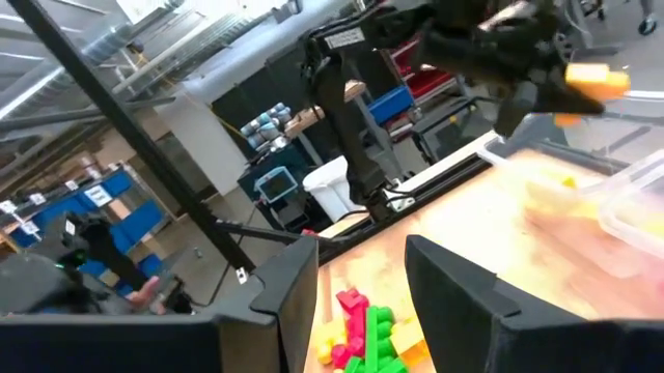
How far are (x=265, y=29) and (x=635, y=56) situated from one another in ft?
13.69

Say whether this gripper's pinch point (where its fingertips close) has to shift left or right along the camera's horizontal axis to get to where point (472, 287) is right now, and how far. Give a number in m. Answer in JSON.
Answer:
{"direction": "right", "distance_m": 0.019}

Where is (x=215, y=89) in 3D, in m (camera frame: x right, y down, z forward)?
(-1.706, -1.429, 4.826)

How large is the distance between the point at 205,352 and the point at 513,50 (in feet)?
1.29

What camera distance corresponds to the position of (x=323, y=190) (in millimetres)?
2436

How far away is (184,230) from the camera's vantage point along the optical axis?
4570mm

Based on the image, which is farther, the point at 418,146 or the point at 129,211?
the point at 129,211

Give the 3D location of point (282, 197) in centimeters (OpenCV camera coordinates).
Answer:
(-43.5, 7.8, 288.9)

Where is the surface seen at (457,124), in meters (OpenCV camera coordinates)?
(0.916, -0.470, 2.473)

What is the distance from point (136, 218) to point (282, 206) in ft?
6.24

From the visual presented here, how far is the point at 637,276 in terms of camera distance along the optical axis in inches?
15.42

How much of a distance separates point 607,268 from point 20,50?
4535 millimetres

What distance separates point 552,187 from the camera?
0.38m

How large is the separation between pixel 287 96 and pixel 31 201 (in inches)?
114.93

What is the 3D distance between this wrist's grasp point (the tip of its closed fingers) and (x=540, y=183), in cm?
38.1

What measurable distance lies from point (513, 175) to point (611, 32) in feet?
14.04

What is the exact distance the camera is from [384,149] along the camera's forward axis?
3283 mm

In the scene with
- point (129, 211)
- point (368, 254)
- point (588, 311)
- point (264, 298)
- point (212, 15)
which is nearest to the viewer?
point (264, 298)

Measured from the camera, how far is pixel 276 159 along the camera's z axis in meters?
2.80

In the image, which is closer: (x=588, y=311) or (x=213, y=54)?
(x=588, y=311)

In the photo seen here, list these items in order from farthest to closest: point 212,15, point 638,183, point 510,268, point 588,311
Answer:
point 212,15
point 510,268
point 588,311
point 638,183

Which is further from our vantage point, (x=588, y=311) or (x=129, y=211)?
(x=129, y=211)

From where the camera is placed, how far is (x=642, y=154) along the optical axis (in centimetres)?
47.1

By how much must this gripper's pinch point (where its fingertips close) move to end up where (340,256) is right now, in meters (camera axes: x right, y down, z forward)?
(0.008, 0.150, 0.718)

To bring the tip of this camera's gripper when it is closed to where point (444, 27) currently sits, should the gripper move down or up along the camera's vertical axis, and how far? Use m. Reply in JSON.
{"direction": "up", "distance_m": 0.188}

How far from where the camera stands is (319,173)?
2.59 m

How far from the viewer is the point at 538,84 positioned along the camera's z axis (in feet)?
1.12
